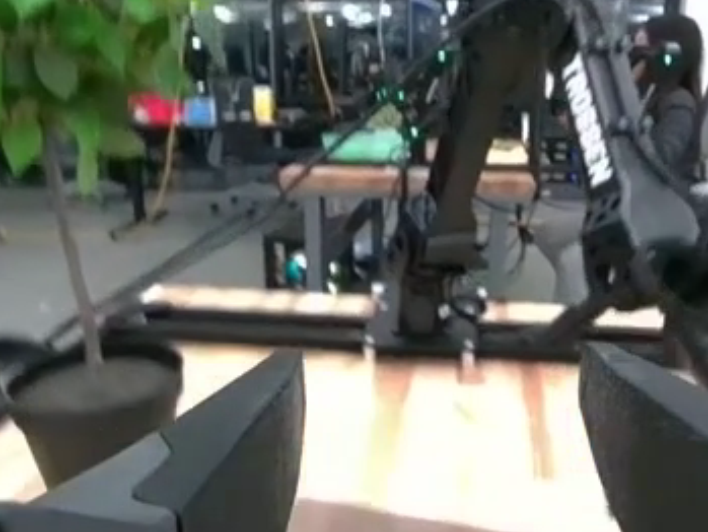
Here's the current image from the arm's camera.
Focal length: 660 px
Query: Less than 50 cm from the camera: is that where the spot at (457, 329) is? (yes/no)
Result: No
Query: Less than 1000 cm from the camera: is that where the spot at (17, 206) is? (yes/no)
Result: Yes
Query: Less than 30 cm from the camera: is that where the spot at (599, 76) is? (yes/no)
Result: No
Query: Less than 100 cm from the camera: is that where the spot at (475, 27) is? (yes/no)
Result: Yes
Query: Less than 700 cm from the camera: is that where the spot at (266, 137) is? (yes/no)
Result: Yes
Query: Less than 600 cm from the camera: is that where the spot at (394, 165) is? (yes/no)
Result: Yes
